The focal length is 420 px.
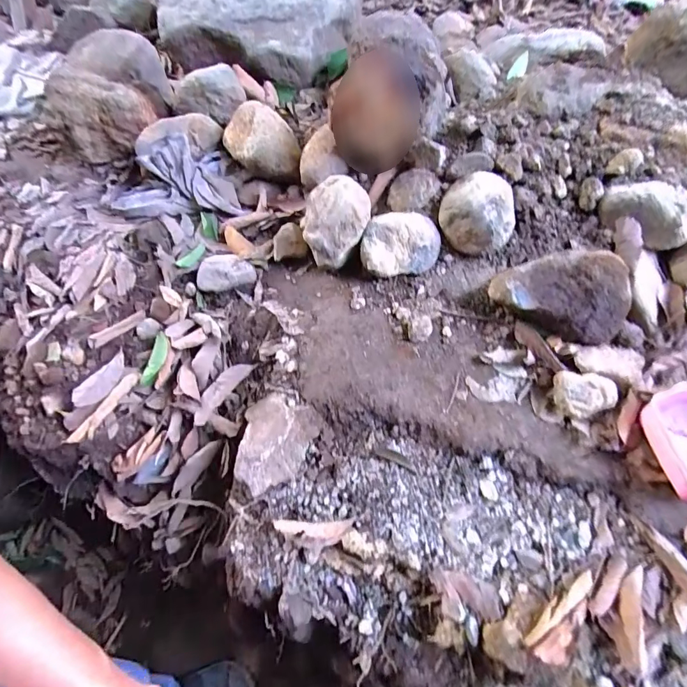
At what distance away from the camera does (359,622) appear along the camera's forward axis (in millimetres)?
530

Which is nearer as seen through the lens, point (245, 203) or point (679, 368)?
point (679, 368)

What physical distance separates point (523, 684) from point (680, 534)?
0.240m

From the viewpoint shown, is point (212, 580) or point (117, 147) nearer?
point (117, 147)

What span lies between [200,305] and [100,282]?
173mm

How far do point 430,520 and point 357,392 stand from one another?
18.1 cm

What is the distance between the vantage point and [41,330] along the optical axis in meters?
0.681

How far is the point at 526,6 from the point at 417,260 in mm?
1335

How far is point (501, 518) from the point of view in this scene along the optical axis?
503 millimetres

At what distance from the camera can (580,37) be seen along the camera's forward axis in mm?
822

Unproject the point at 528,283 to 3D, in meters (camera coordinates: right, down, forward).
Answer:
(0.246, -0.079, 0.557)

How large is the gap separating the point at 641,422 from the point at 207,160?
821mm

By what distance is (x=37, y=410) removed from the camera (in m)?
0.662

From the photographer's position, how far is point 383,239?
602 millimetres

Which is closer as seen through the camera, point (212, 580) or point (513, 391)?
point (513, 391)

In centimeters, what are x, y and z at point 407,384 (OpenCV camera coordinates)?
(8.5, 5.5, 56.1)

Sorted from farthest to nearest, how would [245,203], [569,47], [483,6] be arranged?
[483,6], [569,47], [245,203]

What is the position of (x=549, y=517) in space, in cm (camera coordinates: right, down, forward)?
(24.1, 20.4, 49.1)

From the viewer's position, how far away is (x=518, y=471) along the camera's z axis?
0.514 m

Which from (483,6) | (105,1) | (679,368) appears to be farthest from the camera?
(483,6)

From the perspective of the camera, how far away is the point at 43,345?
66.2 centimetres

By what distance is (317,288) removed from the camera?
2.106ft

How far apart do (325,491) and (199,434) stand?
236 millimetres
